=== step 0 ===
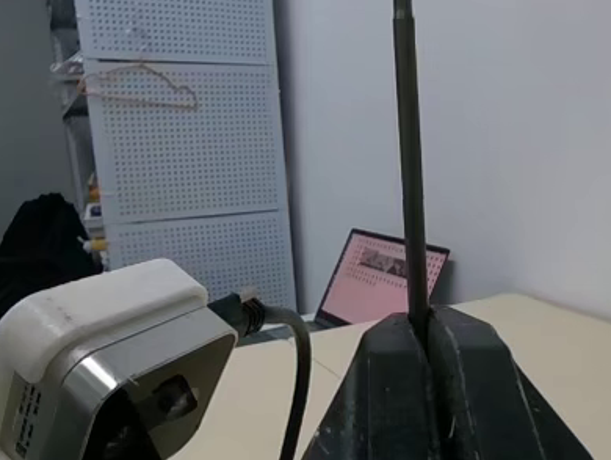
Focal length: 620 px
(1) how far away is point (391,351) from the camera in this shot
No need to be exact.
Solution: 8 centimetres
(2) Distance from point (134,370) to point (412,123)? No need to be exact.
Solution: 8 centimetres
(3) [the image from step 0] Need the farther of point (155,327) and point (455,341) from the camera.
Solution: Point (155,327)
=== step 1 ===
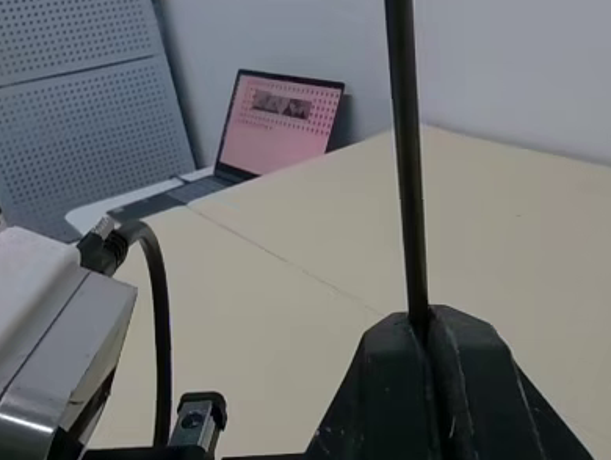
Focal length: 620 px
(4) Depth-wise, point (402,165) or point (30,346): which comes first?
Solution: Point (402,165)
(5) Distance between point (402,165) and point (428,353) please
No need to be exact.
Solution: 3 centimetres
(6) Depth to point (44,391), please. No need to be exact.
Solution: 10 centimetres
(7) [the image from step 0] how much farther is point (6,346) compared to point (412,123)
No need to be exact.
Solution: 3 centimetres
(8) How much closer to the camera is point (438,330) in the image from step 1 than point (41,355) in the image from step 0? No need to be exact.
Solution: 4 centimetres
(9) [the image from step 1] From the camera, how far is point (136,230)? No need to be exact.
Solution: 17 centimetres
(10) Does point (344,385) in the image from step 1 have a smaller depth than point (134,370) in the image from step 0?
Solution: Yes
